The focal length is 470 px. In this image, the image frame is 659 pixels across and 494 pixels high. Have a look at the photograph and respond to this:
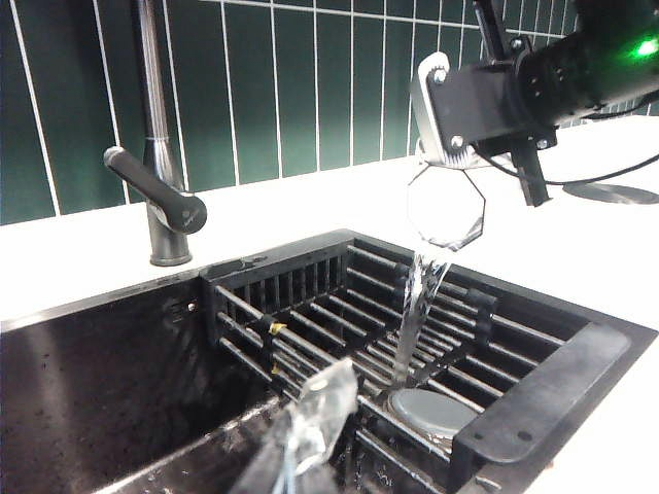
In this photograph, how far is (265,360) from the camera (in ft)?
1.46

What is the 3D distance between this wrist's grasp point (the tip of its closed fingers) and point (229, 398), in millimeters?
508

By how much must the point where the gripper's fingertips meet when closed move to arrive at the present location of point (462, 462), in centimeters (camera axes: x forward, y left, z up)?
(18.3, -8.3, -8.9)

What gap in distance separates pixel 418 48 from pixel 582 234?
17.65 inches

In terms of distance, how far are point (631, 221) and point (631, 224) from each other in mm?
14

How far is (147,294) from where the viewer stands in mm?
469

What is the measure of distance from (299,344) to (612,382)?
23.7 centimetres

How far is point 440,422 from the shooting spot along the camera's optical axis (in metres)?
0.36

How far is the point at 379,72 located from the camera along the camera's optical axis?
811mm

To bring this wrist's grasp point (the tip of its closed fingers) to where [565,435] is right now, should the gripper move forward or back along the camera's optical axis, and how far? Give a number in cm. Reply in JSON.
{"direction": "forward", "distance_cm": 18.9}

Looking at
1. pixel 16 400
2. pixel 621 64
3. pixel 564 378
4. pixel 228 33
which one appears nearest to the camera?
pixel 621 64

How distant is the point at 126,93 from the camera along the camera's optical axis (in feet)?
1.79

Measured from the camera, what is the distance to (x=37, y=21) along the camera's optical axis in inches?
18.56

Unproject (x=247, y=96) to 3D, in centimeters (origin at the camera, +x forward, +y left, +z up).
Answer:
(65.1, 12.6, 21.1)

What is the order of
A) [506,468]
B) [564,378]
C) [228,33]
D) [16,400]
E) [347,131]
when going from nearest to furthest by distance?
[506,468], [564,378], [16,400], [228,33], [347,131]

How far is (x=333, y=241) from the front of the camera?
605mm

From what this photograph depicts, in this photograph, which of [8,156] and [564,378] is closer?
[564,378]

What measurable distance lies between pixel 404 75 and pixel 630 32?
600 mm

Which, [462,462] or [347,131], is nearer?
[462,462]

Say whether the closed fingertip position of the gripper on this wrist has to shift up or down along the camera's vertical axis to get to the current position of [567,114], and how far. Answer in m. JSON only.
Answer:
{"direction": "up", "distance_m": 0.133}

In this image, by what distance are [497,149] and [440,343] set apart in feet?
0.75

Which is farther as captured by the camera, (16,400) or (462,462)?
(16,400)

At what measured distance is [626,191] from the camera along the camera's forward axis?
2.840 ft

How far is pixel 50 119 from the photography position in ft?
1.65

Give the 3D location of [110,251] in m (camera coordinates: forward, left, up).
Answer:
(0.565, 0.274, -0.004)

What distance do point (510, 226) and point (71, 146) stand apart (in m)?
0.57

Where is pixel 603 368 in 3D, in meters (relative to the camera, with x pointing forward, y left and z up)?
(0.344, -0.194, -0.088)
